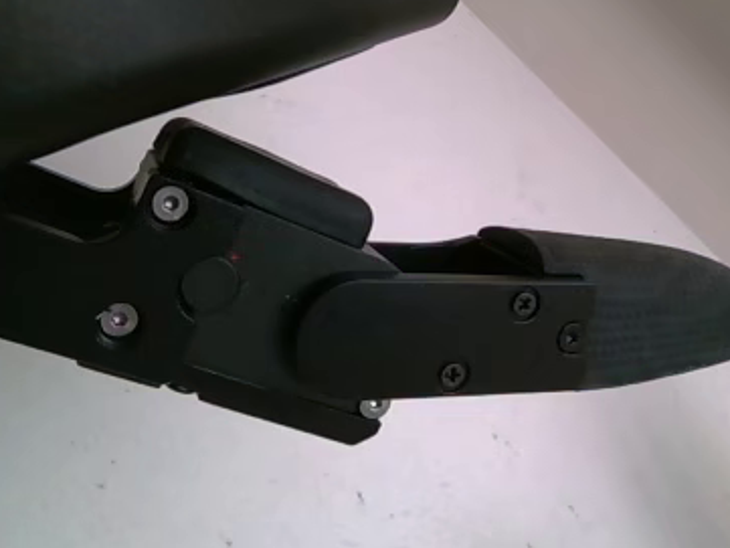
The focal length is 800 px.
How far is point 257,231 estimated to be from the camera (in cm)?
7.9

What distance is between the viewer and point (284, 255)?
8.1 cm

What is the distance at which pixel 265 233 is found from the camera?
0.262ft

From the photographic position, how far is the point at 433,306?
0.282 feet
